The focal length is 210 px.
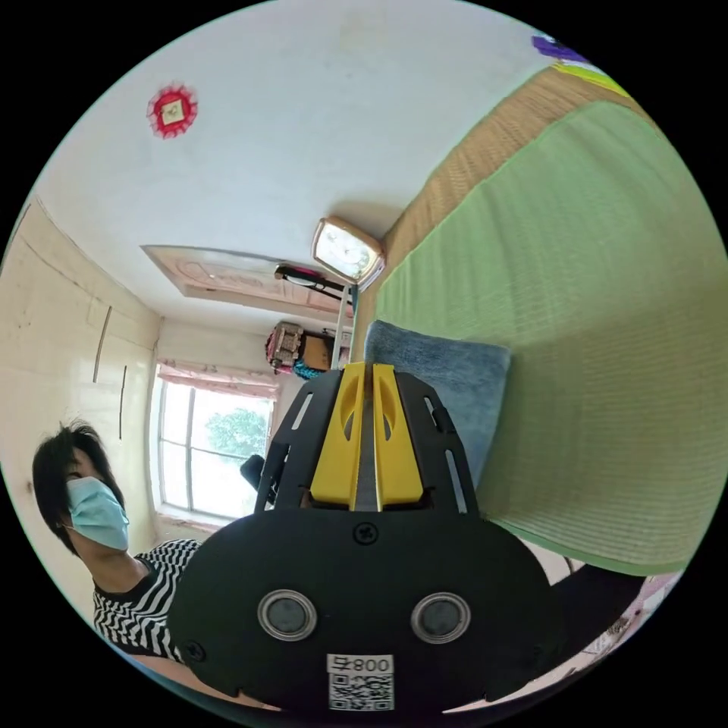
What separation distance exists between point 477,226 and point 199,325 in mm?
3839

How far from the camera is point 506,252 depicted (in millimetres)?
329

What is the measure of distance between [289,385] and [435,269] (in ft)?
9.833

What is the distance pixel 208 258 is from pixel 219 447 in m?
3.068

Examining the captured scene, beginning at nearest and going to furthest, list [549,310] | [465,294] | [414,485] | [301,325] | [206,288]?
[414,485] → [549,310] → [465,294] → [206,288] → [301,325]

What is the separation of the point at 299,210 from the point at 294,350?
1794 mm

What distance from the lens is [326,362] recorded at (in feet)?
8.797

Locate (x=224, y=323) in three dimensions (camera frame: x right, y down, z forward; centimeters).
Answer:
(-212.6, -71.1, 272.2)

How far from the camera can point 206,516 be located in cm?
273.2

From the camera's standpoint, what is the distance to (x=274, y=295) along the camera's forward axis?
1.977 meters

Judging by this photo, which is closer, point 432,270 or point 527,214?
point 527,214

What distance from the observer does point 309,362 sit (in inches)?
102.62

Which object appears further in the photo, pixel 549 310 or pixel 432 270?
pixel 432 270

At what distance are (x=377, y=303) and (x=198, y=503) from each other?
15.128 feet

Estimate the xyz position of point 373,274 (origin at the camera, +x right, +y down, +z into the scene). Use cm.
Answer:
(3.6, -49.8, 104.0)

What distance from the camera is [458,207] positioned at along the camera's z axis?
1.521 ft

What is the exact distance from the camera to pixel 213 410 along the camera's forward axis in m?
2.966

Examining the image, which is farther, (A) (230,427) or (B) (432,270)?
(A) (230,427)

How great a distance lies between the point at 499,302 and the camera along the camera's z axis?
0.345 metres

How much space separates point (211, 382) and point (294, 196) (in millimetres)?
3114

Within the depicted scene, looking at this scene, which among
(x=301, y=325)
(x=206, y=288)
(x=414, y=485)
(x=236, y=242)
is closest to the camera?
(x=414, y=485)

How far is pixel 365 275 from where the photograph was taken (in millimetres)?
1129

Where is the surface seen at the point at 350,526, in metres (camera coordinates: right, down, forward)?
(-0.004, 0.039, 0.046)
